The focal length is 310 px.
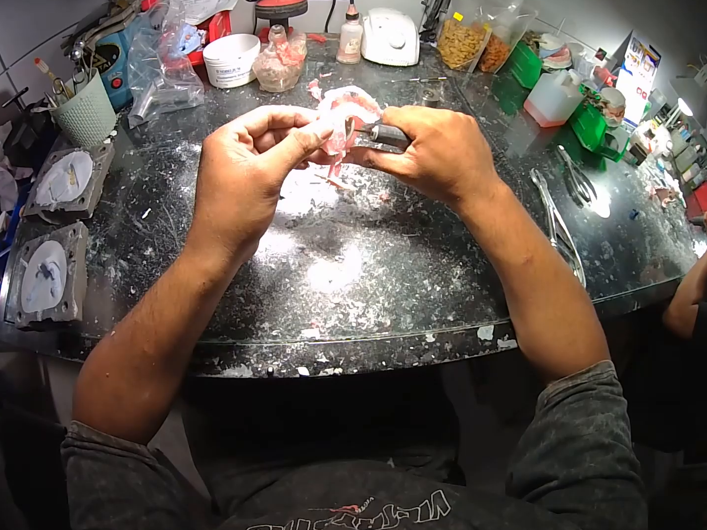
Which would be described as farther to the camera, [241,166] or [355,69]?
[355,69]

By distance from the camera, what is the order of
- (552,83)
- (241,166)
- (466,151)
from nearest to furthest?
1. (241,166)
2. (466,151)
3. (552,83)

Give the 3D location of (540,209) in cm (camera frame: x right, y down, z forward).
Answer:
(27.4, -7.9, 38.2)

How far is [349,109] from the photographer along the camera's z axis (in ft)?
0.72

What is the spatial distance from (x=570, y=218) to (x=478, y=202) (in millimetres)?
257

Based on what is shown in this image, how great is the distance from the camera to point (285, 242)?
305mm

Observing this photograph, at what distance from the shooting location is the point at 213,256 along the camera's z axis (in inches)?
7.39

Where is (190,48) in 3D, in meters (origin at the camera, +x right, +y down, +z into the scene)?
(-0.271, -0.354, 0.352)

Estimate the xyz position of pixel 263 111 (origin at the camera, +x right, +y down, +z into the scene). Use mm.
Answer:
(-68, -115, 202)

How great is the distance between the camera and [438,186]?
257 millimetres

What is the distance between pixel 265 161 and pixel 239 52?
0.32 metres

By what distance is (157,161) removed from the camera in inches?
12.88

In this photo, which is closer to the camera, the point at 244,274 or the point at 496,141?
the point at 244,274

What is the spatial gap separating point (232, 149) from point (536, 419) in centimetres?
36.3

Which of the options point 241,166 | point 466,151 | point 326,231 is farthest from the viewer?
point 326,231

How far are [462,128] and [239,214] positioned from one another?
0.648 ft

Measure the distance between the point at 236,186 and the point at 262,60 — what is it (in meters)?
0.29

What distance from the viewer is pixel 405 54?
0.44 metres

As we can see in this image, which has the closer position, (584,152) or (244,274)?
(244,274)

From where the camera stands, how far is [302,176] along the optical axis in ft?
1.09

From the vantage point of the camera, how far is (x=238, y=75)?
37.5 cm

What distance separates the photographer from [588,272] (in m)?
0.35

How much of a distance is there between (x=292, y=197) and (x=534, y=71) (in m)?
0.59
